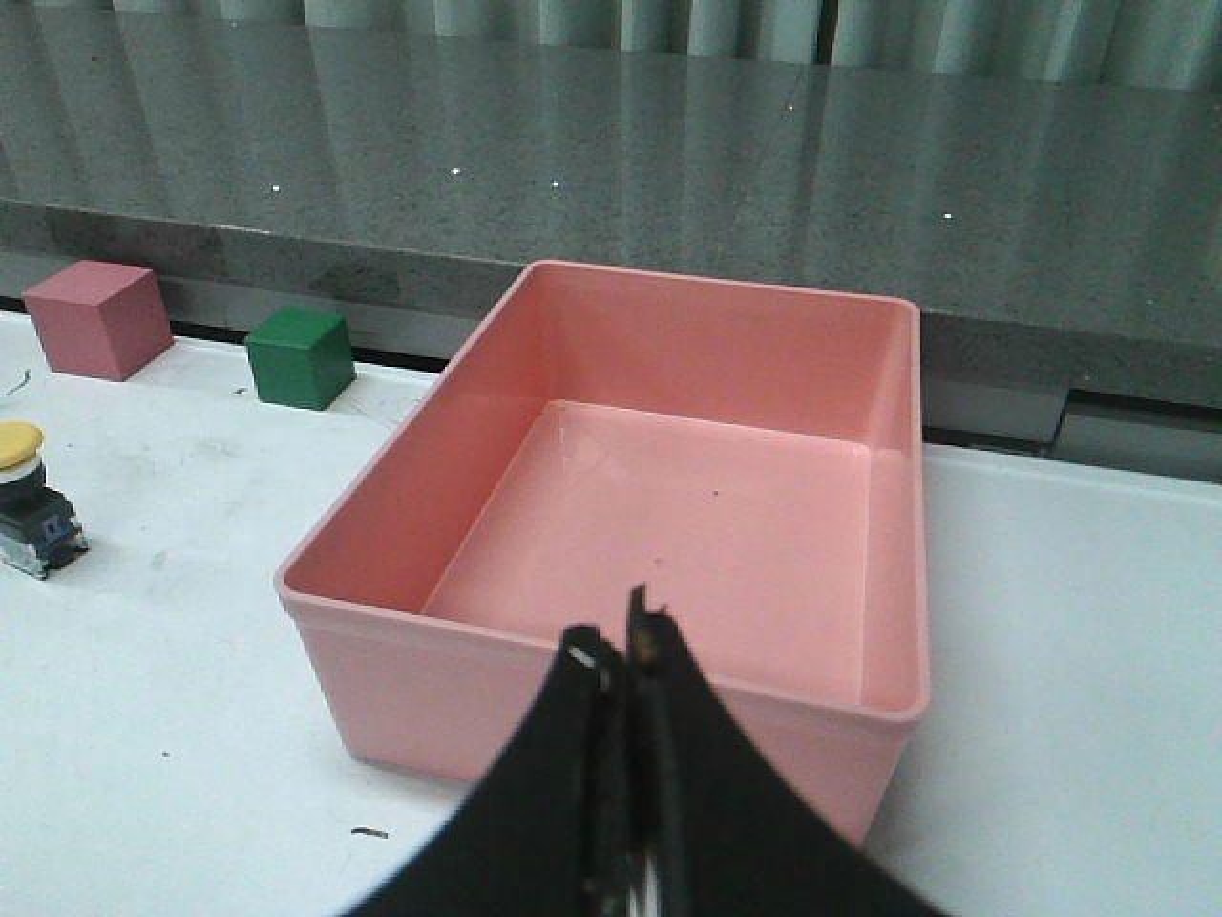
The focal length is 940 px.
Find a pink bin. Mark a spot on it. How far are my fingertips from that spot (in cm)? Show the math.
Where the fingertips would meet: pixel (629, 694), depth ≈ 11.7 cm
Pink bin: pixel (707, 440), depth ≈ 60.7 cm
Ahead = object depth − fingertip depth = 60.7 − 11.7 = 49.0 cm
Right of the fingertips ≈ 6.3 cm
Down from the fingertips ≈ -2.9 cm
Straight-line distance = √(ahead² + right² + down²) = √(49.0² + 6.3² + (-2.9)²) = 49.5 cm
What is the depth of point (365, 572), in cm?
41.9
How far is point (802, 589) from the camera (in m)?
0.495
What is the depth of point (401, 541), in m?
0.448
